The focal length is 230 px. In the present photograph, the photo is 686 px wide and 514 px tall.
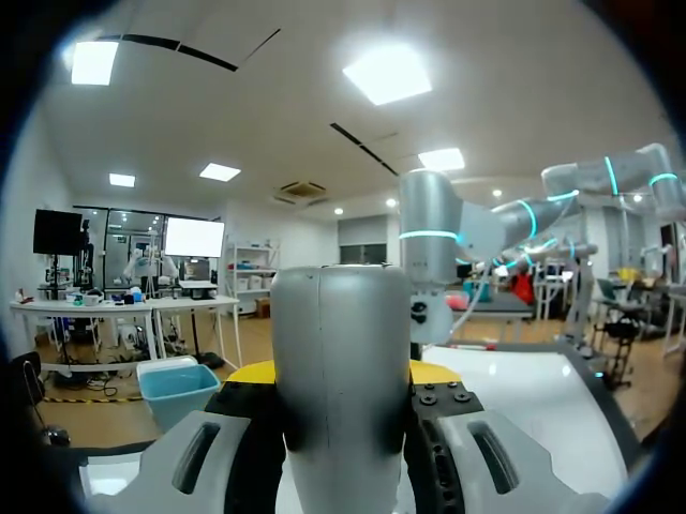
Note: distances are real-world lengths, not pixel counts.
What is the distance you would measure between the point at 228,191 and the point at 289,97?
290.4 cm

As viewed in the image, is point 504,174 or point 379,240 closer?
point 504,174

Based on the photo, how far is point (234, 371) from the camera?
6.147 ft

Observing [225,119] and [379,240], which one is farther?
[379,240]

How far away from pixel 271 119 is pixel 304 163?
3.778 ft

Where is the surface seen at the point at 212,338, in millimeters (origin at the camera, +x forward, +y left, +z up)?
(2788, 1994, -1092)

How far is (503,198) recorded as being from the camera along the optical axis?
12.438ft

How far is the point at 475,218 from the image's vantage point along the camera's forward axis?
34.9 centimetres

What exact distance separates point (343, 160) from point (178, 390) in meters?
3.31

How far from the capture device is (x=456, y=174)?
3.26 m

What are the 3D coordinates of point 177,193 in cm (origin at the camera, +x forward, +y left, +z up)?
(357.3, 356.2, 149.4)

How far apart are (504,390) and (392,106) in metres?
2.39

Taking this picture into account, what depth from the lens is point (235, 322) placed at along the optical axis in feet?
5.89

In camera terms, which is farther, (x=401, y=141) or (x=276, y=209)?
(x=276, y=209)

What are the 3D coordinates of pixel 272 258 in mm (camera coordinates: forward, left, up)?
(5150, 1779, 146)

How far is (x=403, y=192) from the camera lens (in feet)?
1.18

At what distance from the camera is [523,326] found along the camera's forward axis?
2.96 meters

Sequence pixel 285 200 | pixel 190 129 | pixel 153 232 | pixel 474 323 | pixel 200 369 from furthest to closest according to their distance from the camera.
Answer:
pixel 285 200 → pixel 474 323 → pixel 153 232 → pixel 190 129 → pixel 200 369

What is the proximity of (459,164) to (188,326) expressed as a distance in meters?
5.23

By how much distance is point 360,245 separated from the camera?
5.81 metres

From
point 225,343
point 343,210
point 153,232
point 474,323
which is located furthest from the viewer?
point 343,210

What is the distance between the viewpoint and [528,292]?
3197 millimetres

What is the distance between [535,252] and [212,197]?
5378 mm
